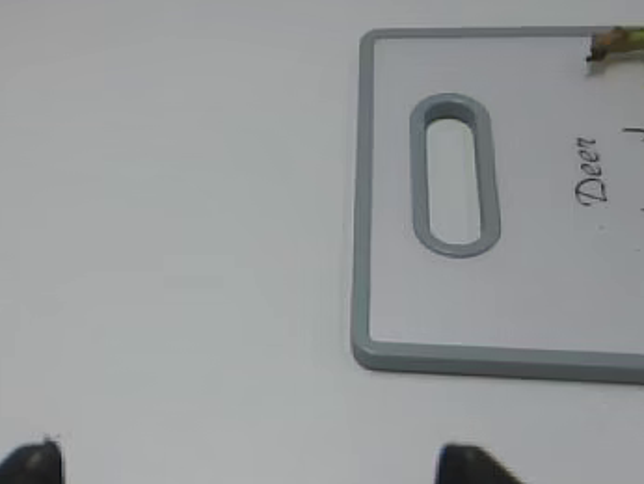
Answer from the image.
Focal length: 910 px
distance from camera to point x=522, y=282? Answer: 42.4cm
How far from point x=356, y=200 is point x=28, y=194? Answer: 17.3cm
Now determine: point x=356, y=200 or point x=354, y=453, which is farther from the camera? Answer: point x=356, y=200
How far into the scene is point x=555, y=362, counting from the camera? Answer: 39.5cm
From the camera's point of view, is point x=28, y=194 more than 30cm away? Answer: yes
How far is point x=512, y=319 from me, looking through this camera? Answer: 41.1cm
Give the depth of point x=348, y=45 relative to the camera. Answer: 54.5cm
